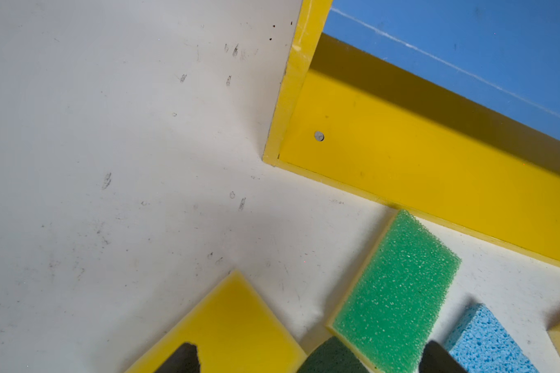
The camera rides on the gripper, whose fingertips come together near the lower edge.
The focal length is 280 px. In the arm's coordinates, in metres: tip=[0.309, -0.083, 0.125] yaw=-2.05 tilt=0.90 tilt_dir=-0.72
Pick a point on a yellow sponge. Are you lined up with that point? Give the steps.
Yellow sponge: at (250, 356)
Going straight down, the gripper lands at: (265, 341)
Offset right in the image ≈ -0.008 m
Offset up in the image ≈ -0.008 m
Image right, in the arm's axes = (cos(yaw), sin(yaw)) = (cos(-2.05), sin(-2.05)) = (-0.461, -0.887)
Image up, in the arm's axes = (-sin(yaw), cos(yaw)) = (0.887, -0.461)
Move = offset right * image right + offset up * image up = -0.008 * (-0.461, -0.887) + (-0.008) * (0.887, -0.461) = (-0.003, 0.011) m
New position = tip + move = (0.309, -0.083) + (-0.003, 0.011) = (0.306, -0.072) m
Length of the move = sqrt((-0.003)^2 + 0.011^2) = 0.011 m
Lined up (within 0.02 m)? 0.011 < 0.02, so yes
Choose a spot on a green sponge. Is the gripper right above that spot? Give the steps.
Green sponge: at (384, 319)
Going straight down, the gripper lands at: (265, 341)
Offset right in the image ≈ 0.090 m
Offset up in the image ≈ 0.012 m
Image right, in the arm's axes = (cos(yaw), sin(yaw)) = (cos(-2.05), sin(-2.05)) = (-0.461, -0.887)
Image up, in the arm's axes = (-sin(yaw), cos(yaw)) = (0.887, -0.461)
Move = offset right * image right + offset up * image up = 0.090 * (-0.461, -0.887) + 0.012 * (0.887, -0.461) = (-0.031, -0.085) m
New position = tip + move = (0.309, -0.083) + (-0.031, -0.085) = (0.278, -0.168) m
Length of the move = sqrt((-0.031)^2 + (-0.085)^2) = 0.090 m
Lined up (within 0.02 m)? 0.090 >= 0.02, so no
